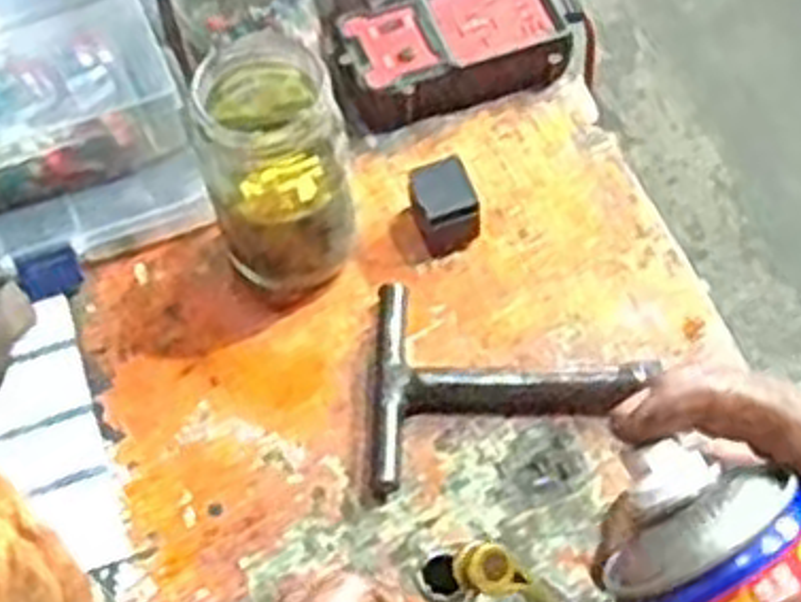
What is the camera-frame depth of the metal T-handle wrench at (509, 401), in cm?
54.8
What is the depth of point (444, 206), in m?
0.573
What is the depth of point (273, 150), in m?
0.518
